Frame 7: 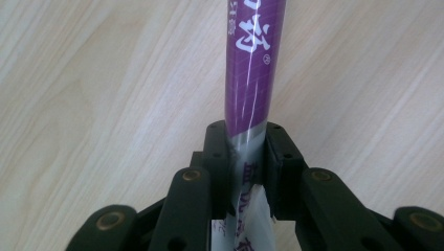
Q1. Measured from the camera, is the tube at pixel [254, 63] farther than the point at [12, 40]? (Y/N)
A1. N.

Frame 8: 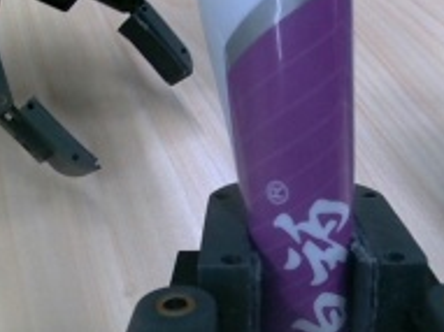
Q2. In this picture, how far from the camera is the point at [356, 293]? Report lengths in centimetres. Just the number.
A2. 8.0

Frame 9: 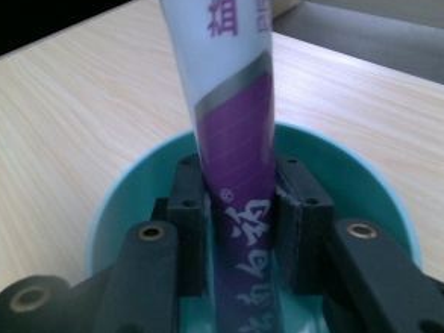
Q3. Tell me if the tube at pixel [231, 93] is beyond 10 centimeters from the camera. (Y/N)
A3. N.

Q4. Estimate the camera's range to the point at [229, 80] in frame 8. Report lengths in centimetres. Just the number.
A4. 7.8

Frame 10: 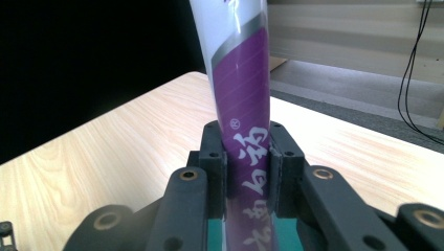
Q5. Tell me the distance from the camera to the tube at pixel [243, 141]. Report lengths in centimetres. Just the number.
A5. 8.0

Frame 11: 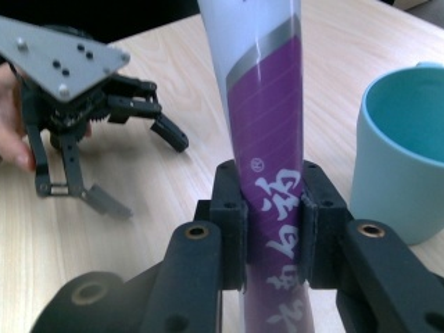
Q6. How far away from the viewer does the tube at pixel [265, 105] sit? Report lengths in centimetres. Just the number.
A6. 7.2

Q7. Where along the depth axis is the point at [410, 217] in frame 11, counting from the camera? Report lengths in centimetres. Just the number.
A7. 17.5

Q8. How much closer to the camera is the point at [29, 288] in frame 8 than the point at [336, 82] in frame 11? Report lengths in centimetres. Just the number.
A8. 13.0

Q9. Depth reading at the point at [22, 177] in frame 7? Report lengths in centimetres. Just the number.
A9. 15.1

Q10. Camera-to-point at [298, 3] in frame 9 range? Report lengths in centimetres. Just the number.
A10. 217.3

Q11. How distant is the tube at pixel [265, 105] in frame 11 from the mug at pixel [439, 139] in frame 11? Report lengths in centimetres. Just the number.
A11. 19.9

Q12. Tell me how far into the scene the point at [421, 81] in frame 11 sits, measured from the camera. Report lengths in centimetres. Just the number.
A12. 19.3

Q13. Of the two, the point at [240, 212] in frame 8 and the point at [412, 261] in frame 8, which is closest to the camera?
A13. point at [412, 261] in frame 8

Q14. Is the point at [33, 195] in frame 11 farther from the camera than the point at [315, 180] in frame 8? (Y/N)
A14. Y.

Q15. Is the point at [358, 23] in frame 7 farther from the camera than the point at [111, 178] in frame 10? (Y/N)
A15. N.

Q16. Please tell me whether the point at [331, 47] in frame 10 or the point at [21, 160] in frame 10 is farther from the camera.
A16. point at [331, 47] in frame 10

